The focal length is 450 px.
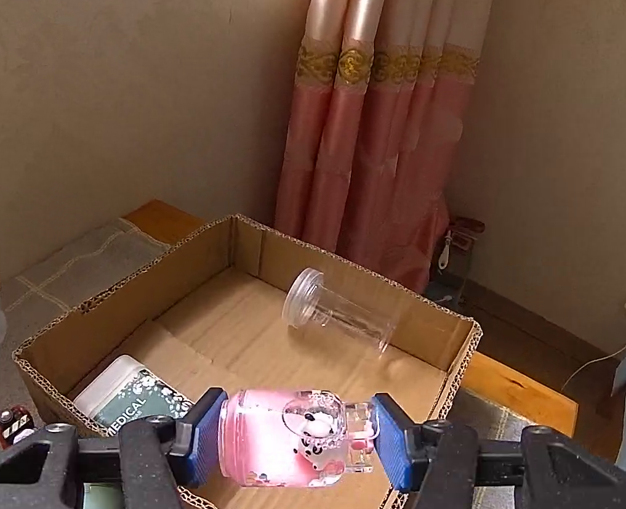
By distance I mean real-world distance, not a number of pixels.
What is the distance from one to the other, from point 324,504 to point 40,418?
221 millimetres

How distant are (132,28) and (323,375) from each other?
405mm

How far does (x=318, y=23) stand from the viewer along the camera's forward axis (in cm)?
59.1

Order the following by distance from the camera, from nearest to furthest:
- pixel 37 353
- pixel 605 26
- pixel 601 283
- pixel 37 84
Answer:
pixel 37 353, pixel 37 84, pixel 605 26, pixel 601 283

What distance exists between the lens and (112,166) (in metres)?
0.494

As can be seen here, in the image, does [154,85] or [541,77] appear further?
[541,77]

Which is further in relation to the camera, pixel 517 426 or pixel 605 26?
pixel 605 26

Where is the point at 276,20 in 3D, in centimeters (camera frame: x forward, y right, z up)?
(62.3, -5.2, 35.1)

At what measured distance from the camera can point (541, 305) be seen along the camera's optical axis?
4.253ft

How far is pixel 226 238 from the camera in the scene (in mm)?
441

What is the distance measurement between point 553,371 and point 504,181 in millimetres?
579

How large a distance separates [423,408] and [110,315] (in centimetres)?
26.3

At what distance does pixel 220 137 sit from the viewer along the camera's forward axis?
2.118ft

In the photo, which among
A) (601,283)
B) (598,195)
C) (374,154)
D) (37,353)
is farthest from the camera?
(601,283)

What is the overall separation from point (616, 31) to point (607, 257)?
0.628m

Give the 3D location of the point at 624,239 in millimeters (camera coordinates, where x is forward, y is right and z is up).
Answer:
(1072, 872, 61)

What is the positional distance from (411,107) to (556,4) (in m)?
0.588

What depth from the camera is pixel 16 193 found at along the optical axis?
39.0cm

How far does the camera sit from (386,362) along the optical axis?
1.287 ft

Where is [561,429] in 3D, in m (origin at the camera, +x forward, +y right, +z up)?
(0.368, 0.238, -0.161)

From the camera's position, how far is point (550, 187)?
114.6 cm

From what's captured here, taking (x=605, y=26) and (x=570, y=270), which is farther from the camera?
(x=570, y=270)

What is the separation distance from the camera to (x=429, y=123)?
35.72 inches
